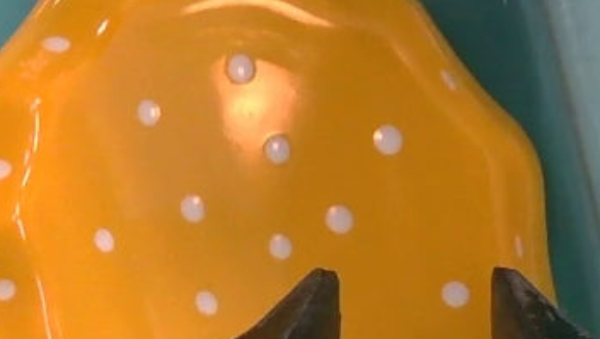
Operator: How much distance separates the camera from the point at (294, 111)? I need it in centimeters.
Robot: 20.9
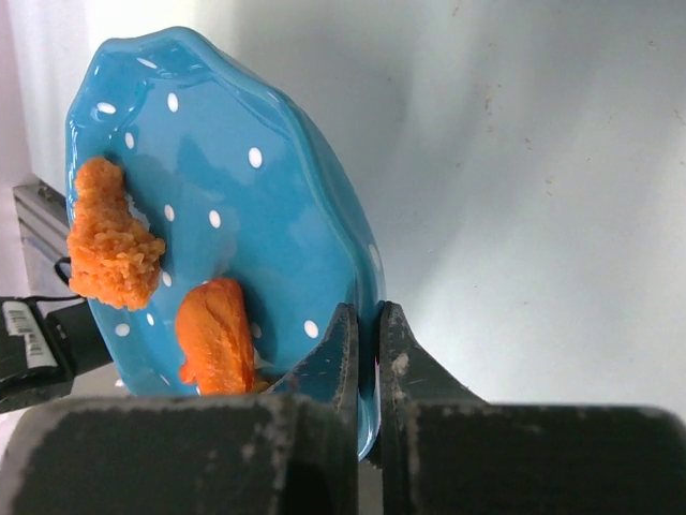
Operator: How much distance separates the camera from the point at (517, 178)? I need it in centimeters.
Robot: 18.5
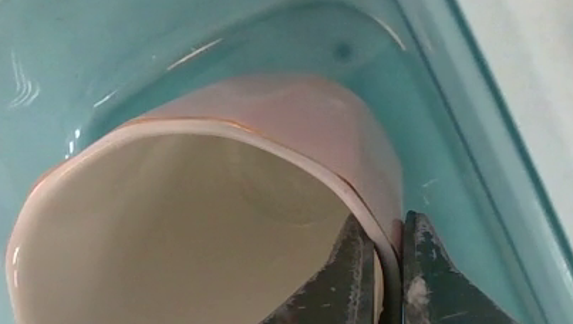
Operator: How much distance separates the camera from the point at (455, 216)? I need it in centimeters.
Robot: 24.5
